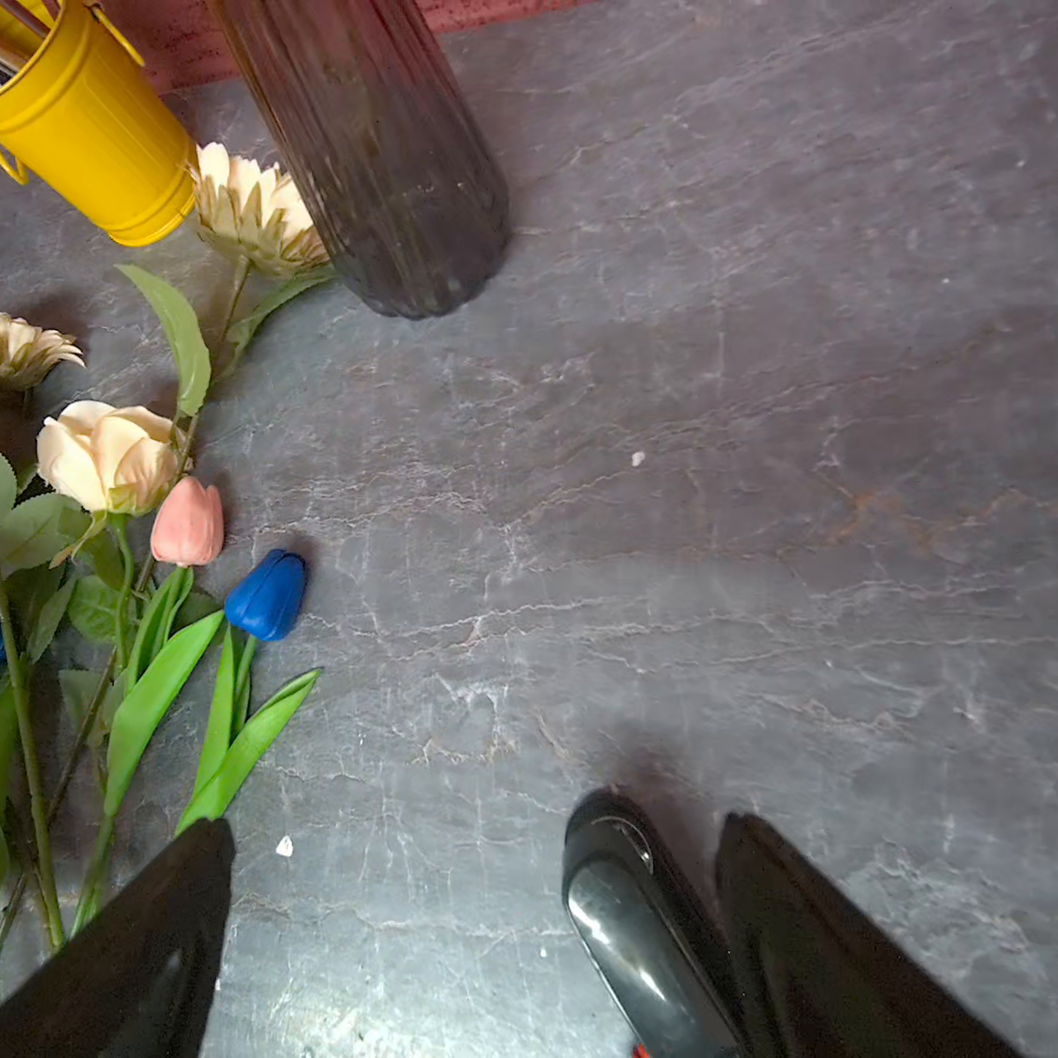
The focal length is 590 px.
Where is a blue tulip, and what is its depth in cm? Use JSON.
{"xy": [262, 607], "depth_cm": 29.0}
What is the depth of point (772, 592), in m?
0.251
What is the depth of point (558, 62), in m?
0.363
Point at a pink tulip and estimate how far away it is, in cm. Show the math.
Location: (186, 541)
Edges: (186, 478), (186, 565)
Apparent size = 565 - 478 = 87 px
Physical size ≈ 4.4 cm
Distance from the camera = focal length * physical size / apparent size = 590 * 4.4 / 87 = 29.8 cm
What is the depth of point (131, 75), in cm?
37.2
